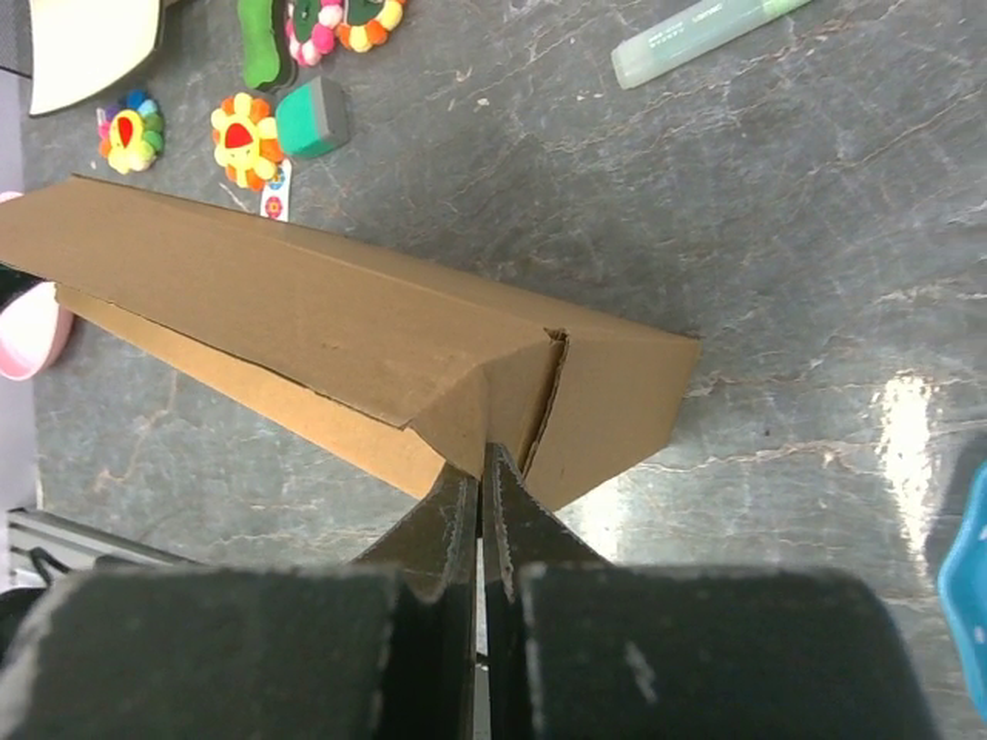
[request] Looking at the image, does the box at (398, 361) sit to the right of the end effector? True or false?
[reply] false
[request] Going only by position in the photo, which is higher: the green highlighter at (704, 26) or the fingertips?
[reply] the green highlighter at (704, 26)
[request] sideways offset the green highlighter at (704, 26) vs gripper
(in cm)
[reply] right: 10.7
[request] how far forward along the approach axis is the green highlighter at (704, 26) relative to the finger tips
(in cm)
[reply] 23.4
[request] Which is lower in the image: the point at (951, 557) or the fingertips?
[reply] the point at (951, 557)
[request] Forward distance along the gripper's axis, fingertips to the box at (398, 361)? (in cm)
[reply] 1.2
